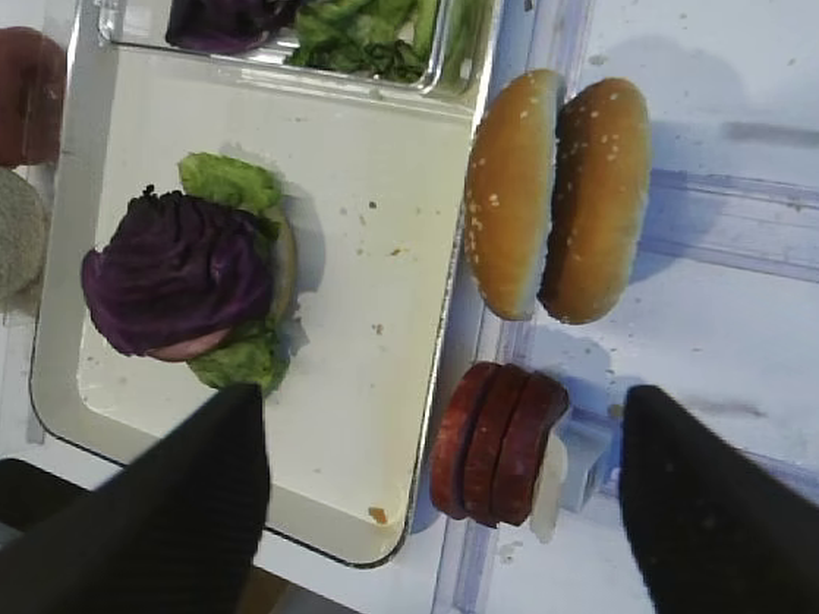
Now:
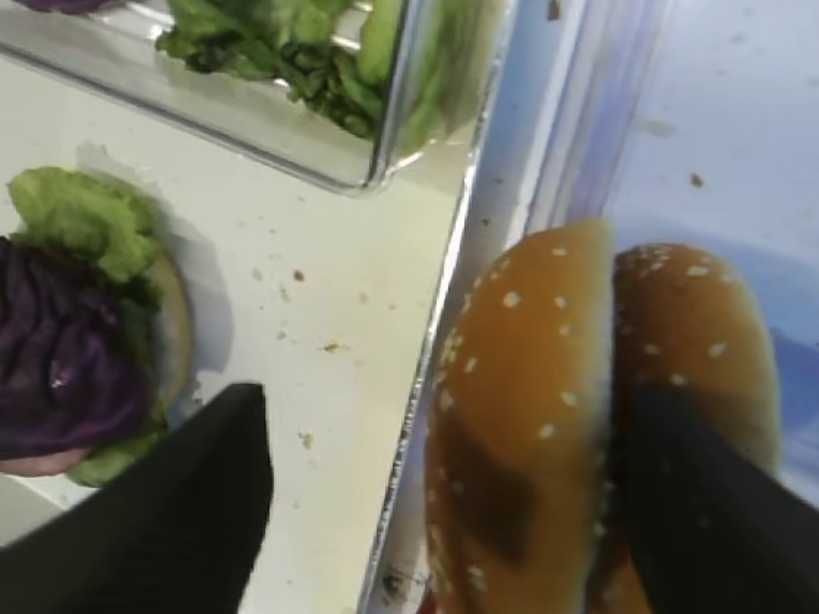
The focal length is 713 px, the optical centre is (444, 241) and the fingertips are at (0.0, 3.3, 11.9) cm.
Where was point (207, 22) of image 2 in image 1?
[321, 33]
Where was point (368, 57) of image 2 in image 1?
[419, 38]
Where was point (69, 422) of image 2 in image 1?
[218, 305]
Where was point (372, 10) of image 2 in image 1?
[421, 13]
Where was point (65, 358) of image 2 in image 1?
[220, 253]
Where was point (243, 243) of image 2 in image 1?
[334, 190]
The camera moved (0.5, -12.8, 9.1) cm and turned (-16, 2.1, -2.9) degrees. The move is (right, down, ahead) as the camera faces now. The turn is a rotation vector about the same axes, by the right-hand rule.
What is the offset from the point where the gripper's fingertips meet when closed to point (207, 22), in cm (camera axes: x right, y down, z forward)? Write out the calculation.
Same point in image 1: (321, 33)
Lens distortion: small
With the camera's turn undone = (321, 33) rotated by (16, -2.1, 2.9) degrees = (293, -220)
Parallax in y = -220 - 22 = -242 px
Pixels from centre = -220 - 241 = -461 px
Depth = (focal length · move down - pixels from centre · move ahead) / parallax = (713 · (-12.8) - (-461) · 9.1) / (-242) = (-9126.4 - (-4195.1)) / (-242) = -4931.3 / (-242) = 20.4 cm
Right of the camera = (x - centre x) · depth / focal length = (207 - 444) · 20.4 / 713 = -6.8 cm
Down from the camera = (y - centre y) · depth / focal length = (22 - 241) · 20.4 / 713 = -6.3 cm
Offset = (right, down, depth) - fingertips = (-6.8, -6.3, 20.4) - (0.0, 3.3, 11.9) = (-6.8, -9.6, 8.5) cm
Is that point where the fingertips would close? no
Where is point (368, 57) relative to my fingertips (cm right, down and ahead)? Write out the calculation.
Same point in image 1: (419, 38)
Lens distortion: small
With the camera's turn undone = (419, 38) rotated by (16, -2.1, 2.9) degrees = (405, -205)
Parallax in y = -205 - 57 = -262 px
Pixels from centre = -205 - 241 = -446 px
Depth = (focal length · move down - pixels from centre · move ahead) / parallax = (713 · (-12.8) - (-446) · 9.1) / (-262) = (-9126.4 - (-4058.6)) / (-262) = -5067.8 / (-262) = 19.3 cm
Right of the camera = (x - centre x) · depth / focal length = (368 - 444) · 19.3 / 713 = -2.1 cm
Down from the camera = (y - centre y) · depth / focal length = (57 - 241) · 19.3 / 713 = -5.0 cm
Offset = (right, down, depth) - fingertips = (-2.1, -5.0, 19.3) - (0.0, 3.3, 11.9) = (-2.1, -8.3, 7.4) cm
Is that point where the fingertips would close? no
